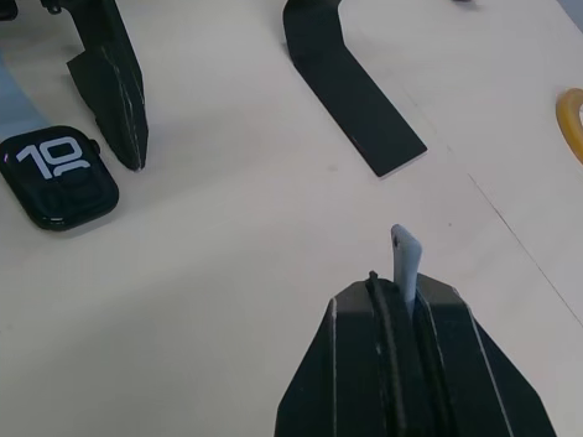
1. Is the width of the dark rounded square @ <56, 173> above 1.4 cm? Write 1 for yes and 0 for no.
1
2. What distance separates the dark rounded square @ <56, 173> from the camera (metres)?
0.19 m.
